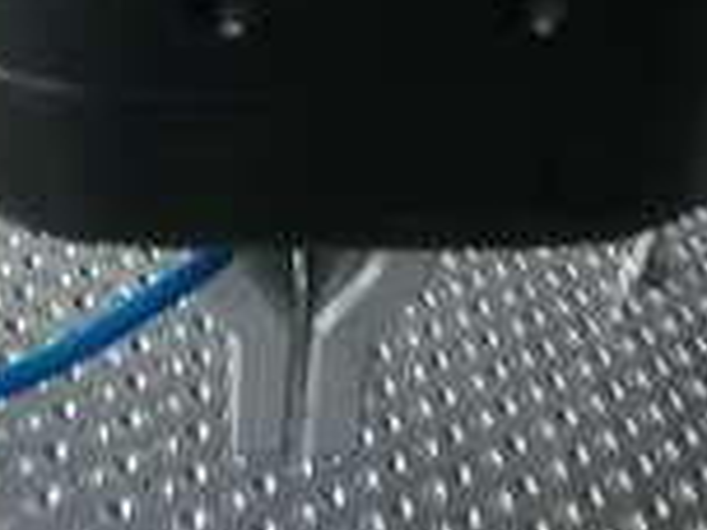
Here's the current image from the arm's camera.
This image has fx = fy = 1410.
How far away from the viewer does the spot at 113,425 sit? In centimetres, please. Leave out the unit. 40.3
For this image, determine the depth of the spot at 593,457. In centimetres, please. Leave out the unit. 44.6
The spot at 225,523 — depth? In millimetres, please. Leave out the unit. 377
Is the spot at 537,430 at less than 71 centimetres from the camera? Yes.
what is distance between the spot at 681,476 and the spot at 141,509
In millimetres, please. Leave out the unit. 175
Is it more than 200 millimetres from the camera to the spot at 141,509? Yes.
